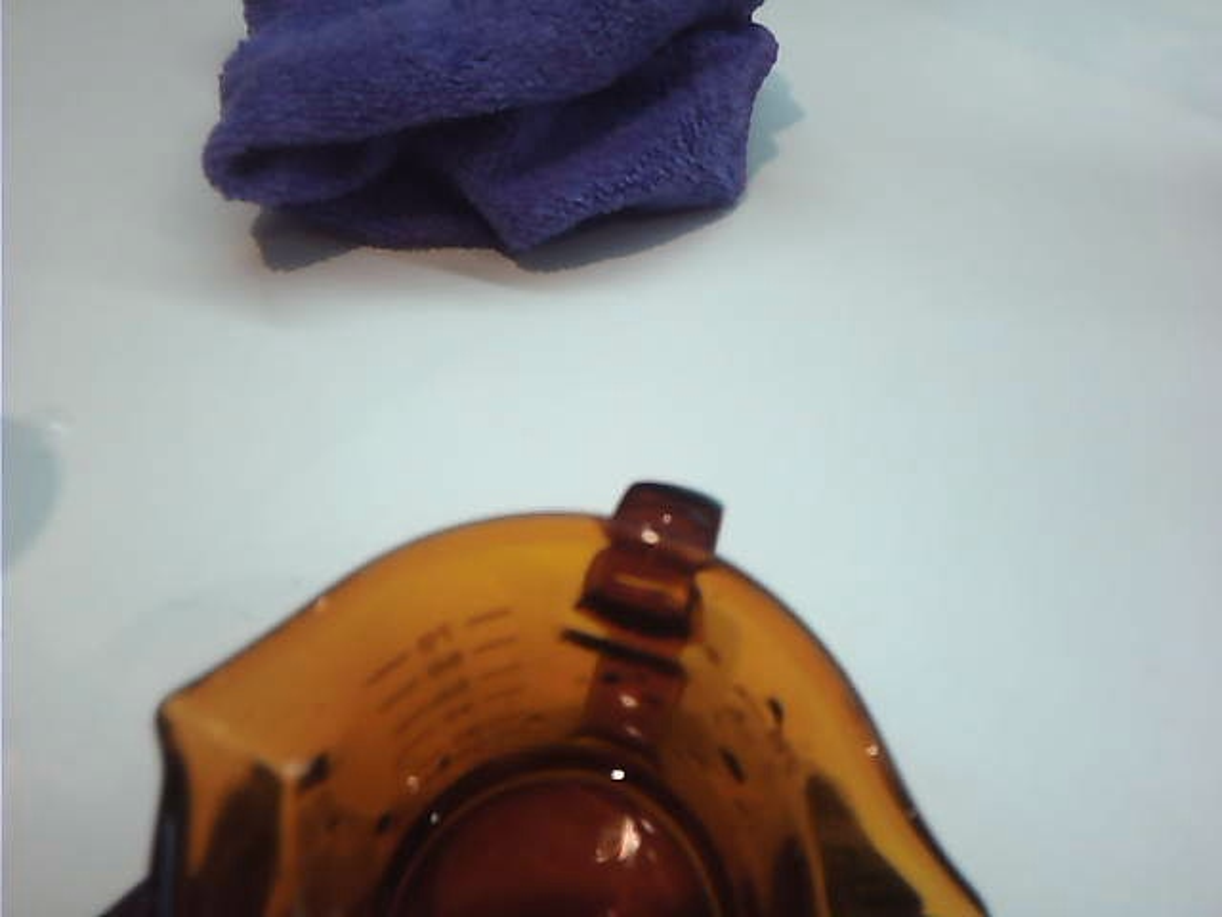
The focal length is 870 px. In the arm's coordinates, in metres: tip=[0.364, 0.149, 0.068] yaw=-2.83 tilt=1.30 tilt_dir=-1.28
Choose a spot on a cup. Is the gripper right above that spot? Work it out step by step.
Cup: pixel (556, 765)
Spot straight below the gripper: (544, 876)
Offset right in the image ≈ 0.000 m
Offset up in the image ≈ 0.015 m
Image right, in the arm's axes = (cos(yaw), sin(yaw)) = (cos(-2.83), sin(-2.83)) = (-0.952, -0.307)
Image up, in the arm's axes = (-sin(yaw), cos(yaw)) = (0.307, -0.952)
Move = offset right × image right + offset up × image up = 0.000 × (-0.952, -0.307) + 0.015 × (0.307, -0.952) = (0.005, -0.014) m
New position = tip + move = (0.364, 0.149) + (0.005, -0.014) = (0.369, 0.135) m
Length of the move = √(0.005² + (-0.014)²) = 0.015 m
Lined up (within 0.02 m)? 0.015 < 0.02, so yes
